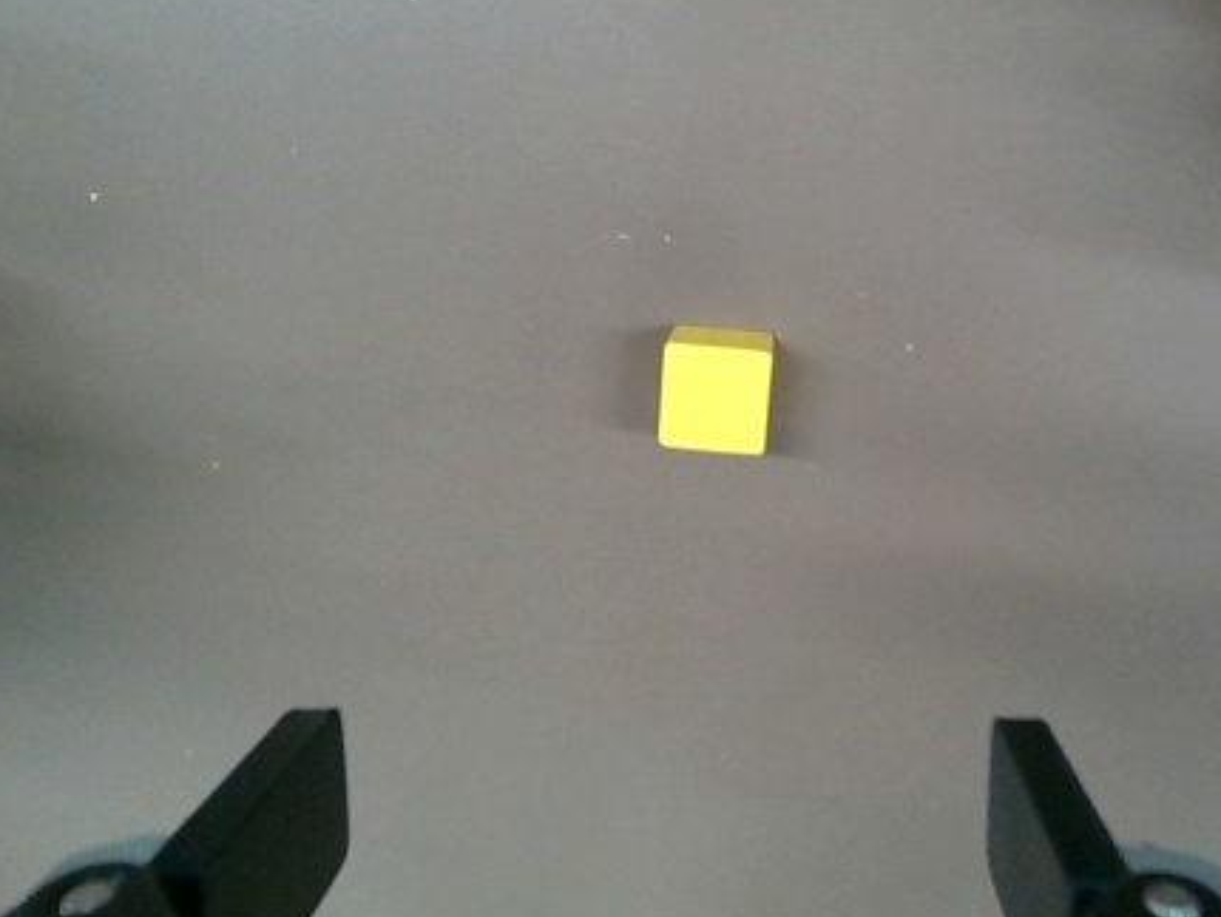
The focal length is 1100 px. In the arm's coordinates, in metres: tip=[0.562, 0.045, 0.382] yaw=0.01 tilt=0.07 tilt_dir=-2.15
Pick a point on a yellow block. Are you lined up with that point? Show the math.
Yellow block: pixel (716, 370)
Where the gripper would land: (748, 343)
Offset right in the picture ≈ -0.014 m
Offset up in the picture ≈ -0.011 m
Picture right, in the arm's axes = (cos(yaw), sin(yaw)) = (cos(0.01), sin(0.01)) = (1.000, 0.010)
Picture up, in the arm's axes = (-sin(yaw), cos(yaw)) = (-0.010, 1.000)
Move = offset right × picture right + offset up × picture up = -0.014 × (1.000, 0.010) + (-0.011) × (-0.010, 1.000) = (-0.014, -0.011) m
Goal = tip + move = (0.562, 0.045) + (-0.014, -0.011) = (0.548, 0.034) m
Length of the move = √((-0.014)² + (-0.011)²) = 0.018 m
Lined up (within 0.02 m)? 0.018 < 0.02, so yes
